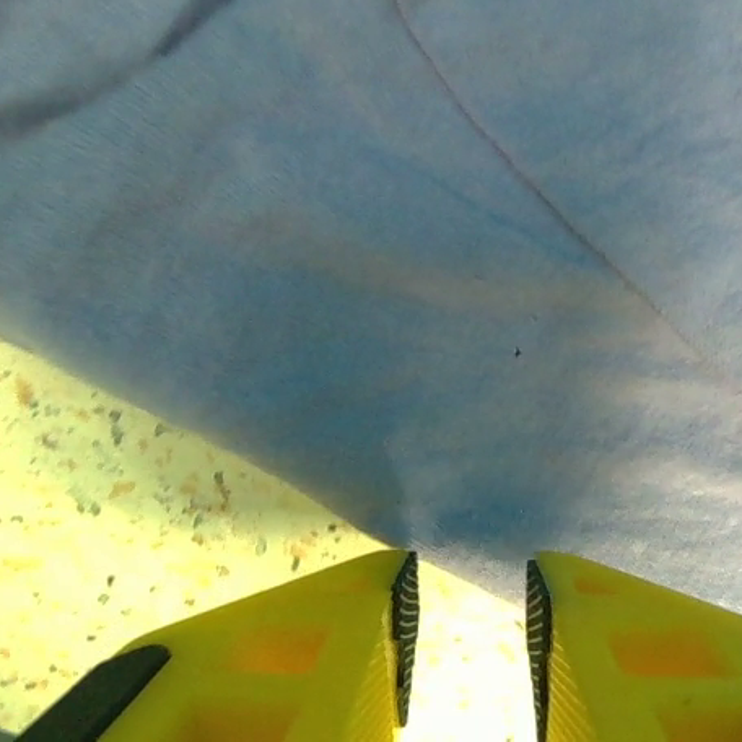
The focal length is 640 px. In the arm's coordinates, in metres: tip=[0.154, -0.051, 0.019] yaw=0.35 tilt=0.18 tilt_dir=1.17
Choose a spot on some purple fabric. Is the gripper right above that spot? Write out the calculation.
Purple fabric: at (593, 205)
Spot straight below the gripper: (462, 532)
Error right in the picture ≈ 0.019 m
Error up in the picture ≈ 0.053 m
Picture right, in the arm's axes = (cos(yaw), sin(yaw)) = (cos(0.35), sin(0.35)) = (0.939, 0.343)
Picture up, in the arm's axes = (-sin(yaw), cos(yaw)) = (-0.343, 0.939)
Move = error right · picture right + error up · picture up = 0.019 · (0.939, 0.343) + 0.053 · (-0.343, 0.939) = (0.000, 0.056) m
New position = tip + move = (0.154, -0.051) + (0.000, 0.056) = (0.154, 0.005) m
Distance to move = √(0.000² + 0.056²) = 0.056 m
Lined up (within 0.02 m)? 0.056 ≥ 0.02, so no
